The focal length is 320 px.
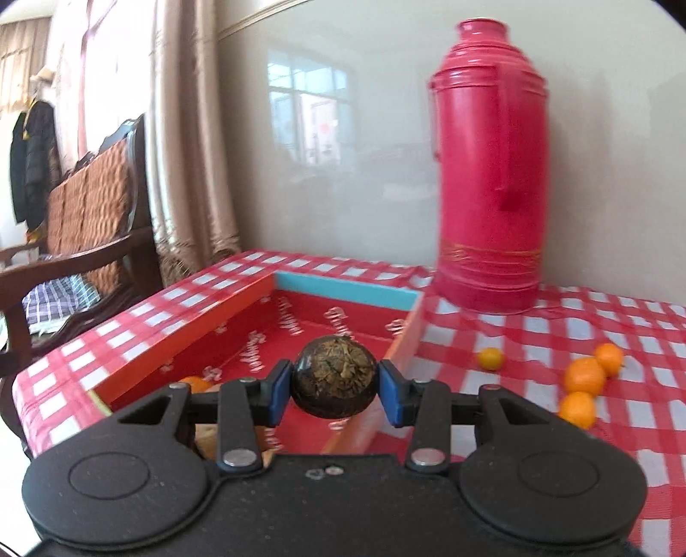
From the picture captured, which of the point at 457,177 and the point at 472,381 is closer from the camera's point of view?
the point at 472,381

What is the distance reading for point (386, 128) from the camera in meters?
0.475

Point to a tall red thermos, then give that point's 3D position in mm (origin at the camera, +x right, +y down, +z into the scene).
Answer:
[489, 172], at (161, -125, 291)

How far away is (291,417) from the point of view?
0.226m

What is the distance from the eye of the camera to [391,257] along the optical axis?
557mm

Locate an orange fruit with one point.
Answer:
(196, 382)

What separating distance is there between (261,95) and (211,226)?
1.010 ft

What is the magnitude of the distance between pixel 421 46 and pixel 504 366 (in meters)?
0.479

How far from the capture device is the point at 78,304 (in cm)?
72.8

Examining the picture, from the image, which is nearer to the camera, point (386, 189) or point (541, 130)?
point (541, 130)

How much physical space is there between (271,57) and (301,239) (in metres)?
0.402

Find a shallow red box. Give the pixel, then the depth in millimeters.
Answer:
[240, 319], 311 millimeters

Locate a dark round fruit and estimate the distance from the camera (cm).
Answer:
[335,381], 11.1 cm

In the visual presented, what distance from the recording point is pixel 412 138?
0.460m

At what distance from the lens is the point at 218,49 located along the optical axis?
57.0cm

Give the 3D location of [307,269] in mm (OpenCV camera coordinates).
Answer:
(-45, -35, 519)

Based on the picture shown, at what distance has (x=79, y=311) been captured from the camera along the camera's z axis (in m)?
0.626

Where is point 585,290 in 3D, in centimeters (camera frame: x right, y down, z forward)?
(37.0, -0.2, 36.6)

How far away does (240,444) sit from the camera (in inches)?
2.39

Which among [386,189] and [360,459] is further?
[386,189]

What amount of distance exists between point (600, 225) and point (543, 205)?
0.167 metres
